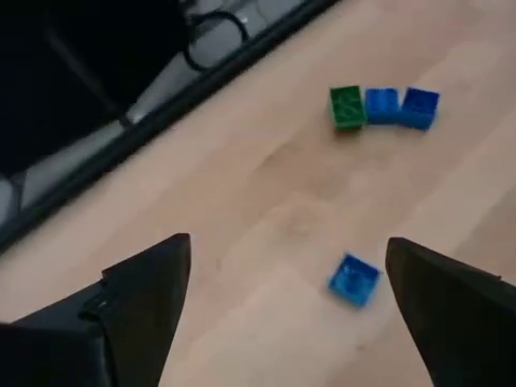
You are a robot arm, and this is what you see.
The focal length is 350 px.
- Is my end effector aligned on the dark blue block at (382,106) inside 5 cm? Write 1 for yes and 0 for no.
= 0
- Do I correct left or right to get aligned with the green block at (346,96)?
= right
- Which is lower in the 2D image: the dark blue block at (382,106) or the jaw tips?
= the jaw tips
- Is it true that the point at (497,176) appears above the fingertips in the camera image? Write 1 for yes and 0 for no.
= 1
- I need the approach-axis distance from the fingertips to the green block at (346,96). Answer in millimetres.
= 275
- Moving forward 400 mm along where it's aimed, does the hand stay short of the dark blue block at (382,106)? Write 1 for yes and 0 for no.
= 0
